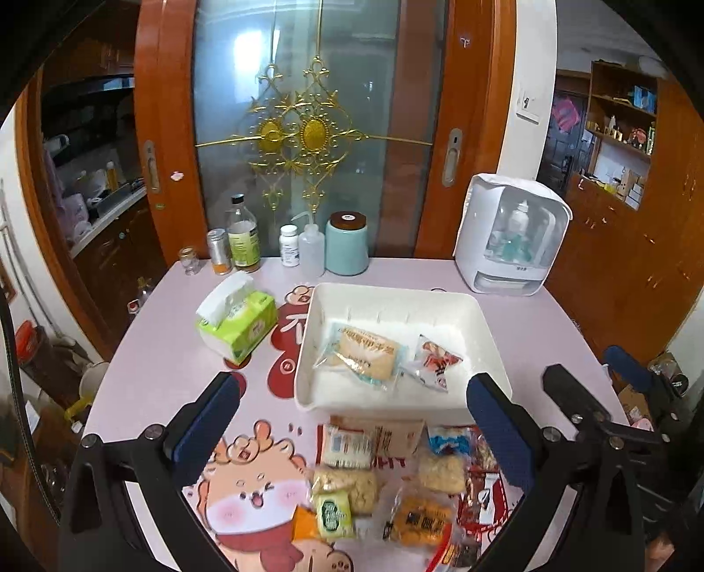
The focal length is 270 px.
Edge to edge, the teal canister spans 9.8 centimeters.
For the tan snack at [360, 485] versus the teal canister, the deeper object is the teal canister.
Seen from the camera, of the green tissue pack and the white sterilizer the further one is the white sterilizer.
The length of the teal canister is about 15.7 centimeters.
